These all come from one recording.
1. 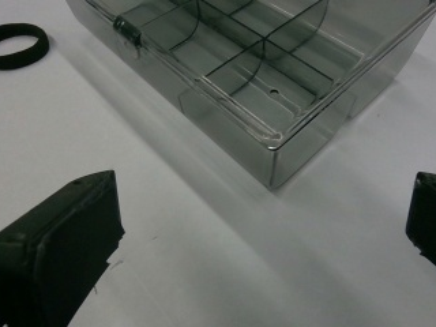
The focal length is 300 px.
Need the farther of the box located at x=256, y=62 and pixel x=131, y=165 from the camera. the box located at x=256, y=62
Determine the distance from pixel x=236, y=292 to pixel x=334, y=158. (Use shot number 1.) about 82 millimeters
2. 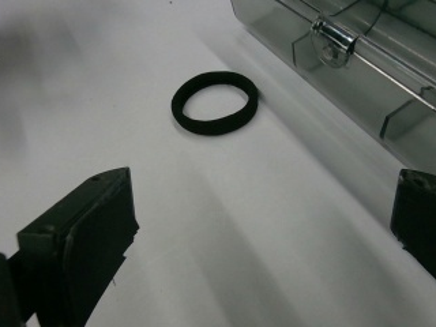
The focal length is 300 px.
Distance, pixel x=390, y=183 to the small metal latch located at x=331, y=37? about 65 millimeters
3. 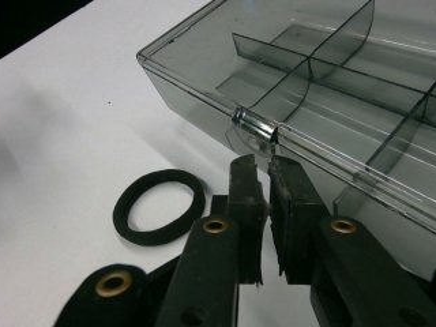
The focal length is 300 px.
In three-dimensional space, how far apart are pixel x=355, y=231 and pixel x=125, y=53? about 270 millimeters
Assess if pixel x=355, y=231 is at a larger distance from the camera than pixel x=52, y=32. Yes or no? no
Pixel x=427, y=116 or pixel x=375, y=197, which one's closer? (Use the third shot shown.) pixel x=375, y=197
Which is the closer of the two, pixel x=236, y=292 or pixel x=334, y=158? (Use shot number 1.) pixel x=236, y=292
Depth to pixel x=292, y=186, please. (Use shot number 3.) about 76 millimeters
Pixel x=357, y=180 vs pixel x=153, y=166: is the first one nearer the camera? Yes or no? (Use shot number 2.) yes
